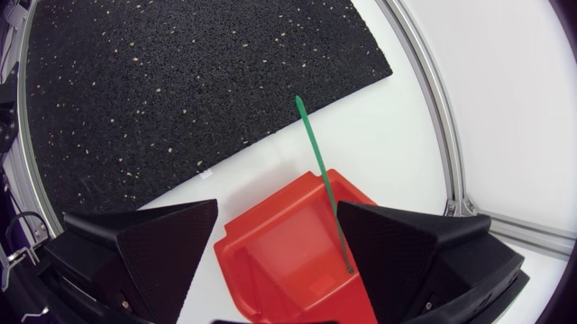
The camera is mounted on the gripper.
**Which is nearer in depth, pixel [214, 91] or pixel [253, 312]? Tell me briefly.**
Pixel [253, 312] is closer to the camera.

**How far back from the lens is pixel [178, 186]? Give it in inches. A rough figure will do. Tell me briefly.**
It's roughly 9 in from the lens.

**what's the real distance pixel [213, 112] to pixel [261, 165]
Give it in inches. A rough figure will do. Tell me briefly.**
Around 3 in.

**Ranking pixel [213, 112] and pixel [349, 11] by distance from the camera, which comes out farther? Tell me briefly.**
It's pixel [349, 11].

**How far is pixel [322, 63] from where the picture was taken? Give it in inches. A rough figure will do. Tell me briefly.**
The camera is 10 in from pixel [322, 63].

**Is pixel [261, 165] nearer than 6 in to the camera or not? Return a boolean.**
False

**I want to know how far pixel [253, 312] is from pixel [322, 63]. Give it in inches. A rough figure will do. Tell me briefly.**
About 11 in apart.

